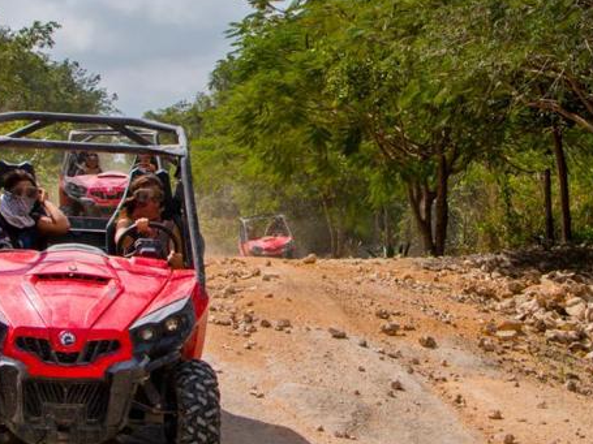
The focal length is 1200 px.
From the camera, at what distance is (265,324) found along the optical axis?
11.7 m

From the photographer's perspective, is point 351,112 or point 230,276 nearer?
point 230,276

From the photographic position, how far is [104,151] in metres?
7.35

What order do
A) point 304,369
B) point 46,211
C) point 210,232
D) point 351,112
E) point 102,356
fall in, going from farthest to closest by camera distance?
point 210,232
point 351,112
point 304,369
point 46,211
point 102,356

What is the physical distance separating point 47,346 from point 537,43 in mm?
8944

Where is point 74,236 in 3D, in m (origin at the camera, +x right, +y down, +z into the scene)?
(-1.39, 0.09, 7.73)

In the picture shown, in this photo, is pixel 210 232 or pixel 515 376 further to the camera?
pixel 210 232

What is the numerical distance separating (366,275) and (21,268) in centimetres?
1055

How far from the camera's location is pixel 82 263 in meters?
6.57

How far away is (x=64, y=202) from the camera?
10.6m

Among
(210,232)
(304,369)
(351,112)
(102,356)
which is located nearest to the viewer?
(102,356)

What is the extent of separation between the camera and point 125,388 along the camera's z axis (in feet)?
19.8

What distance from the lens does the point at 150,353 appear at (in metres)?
6.16

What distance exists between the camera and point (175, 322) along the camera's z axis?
6.28 metres

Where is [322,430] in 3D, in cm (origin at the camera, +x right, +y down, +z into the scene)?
(19, 146, 857)

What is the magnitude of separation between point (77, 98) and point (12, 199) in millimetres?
53030

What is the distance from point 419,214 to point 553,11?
13.1 metres

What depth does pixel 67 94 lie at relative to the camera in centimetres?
5785

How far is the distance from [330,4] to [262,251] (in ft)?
38.4

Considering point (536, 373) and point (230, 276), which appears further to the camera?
point (230, 276)

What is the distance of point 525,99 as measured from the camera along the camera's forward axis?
1648 centimetres

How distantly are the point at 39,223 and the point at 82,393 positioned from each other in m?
1.60

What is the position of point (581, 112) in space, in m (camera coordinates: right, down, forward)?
(4.72, -1.80, 19.57)
